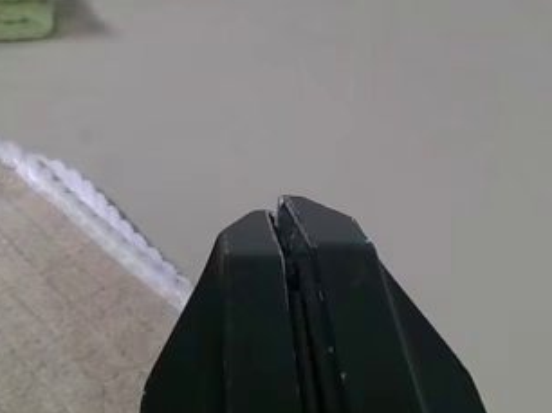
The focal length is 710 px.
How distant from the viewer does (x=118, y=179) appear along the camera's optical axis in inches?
11.47

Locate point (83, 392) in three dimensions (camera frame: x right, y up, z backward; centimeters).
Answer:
(-5.4, -5.2, -19.7)

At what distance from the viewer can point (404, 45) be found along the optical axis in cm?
42.3

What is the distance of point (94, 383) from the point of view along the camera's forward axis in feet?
0.66

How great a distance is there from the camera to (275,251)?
7.7cm

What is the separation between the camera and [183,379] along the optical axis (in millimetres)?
65

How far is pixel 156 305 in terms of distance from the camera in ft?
0.75

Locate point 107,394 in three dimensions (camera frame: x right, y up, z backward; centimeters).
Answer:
(-4.7, -5.2, -19.7)

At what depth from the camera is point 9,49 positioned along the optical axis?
1.370 feet

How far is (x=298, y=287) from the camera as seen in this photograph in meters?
0.07

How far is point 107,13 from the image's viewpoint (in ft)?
1.53
